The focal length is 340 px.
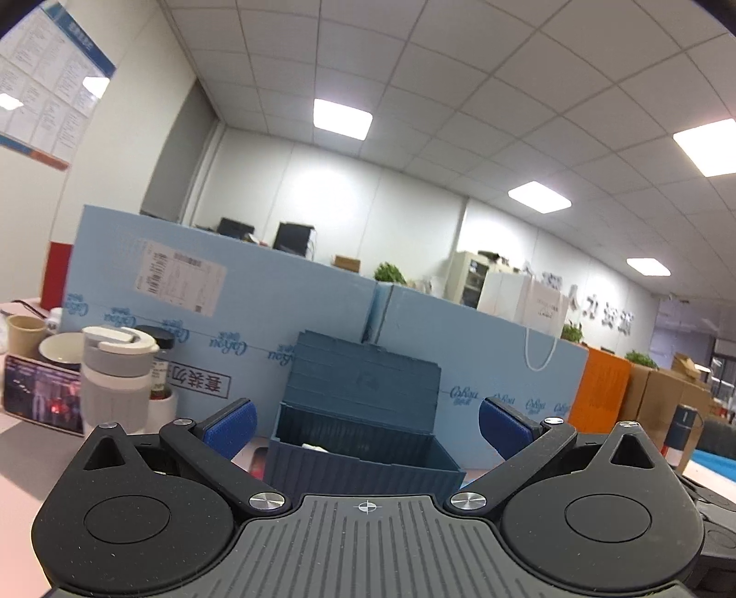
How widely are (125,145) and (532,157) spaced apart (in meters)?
3.44

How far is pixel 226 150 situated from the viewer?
12.053ft

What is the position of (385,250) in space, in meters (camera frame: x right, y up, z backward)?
(0.192, 0.814, -4.094)

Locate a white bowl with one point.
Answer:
[60, 352]

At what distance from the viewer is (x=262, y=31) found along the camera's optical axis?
174.1 centimetres

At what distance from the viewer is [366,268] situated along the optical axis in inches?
160.41

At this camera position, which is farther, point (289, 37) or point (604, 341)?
point (604, 341)

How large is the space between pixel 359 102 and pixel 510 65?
57.86 inches

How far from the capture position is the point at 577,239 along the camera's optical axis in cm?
417.1

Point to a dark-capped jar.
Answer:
(159, 364)

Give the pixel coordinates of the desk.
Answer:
(28, 465)

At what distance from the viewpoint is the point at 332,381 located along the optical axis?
0.43 meters

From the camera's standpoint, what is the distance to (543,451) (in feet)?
0.25

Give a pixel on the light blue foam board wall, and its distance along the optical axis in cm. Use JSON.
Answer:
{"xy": [285, 295], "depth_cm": 46.3}

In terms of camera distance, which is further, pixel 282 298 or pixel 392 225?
pixel 392 225

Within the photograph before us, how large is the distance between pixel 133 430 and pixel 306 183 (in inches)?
159.35

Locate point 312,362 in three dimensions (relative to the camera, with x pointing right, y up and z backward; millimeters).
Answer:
(-72, -56, -427)

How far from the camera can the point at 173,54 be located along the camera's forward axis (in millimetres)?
1854

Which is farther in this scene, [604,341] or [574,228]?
[604,341]

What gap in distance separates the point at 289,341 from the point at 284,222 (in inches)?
132.31

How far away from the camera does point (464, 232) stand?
4.21 m

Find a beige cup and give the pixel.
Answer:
[25,329]
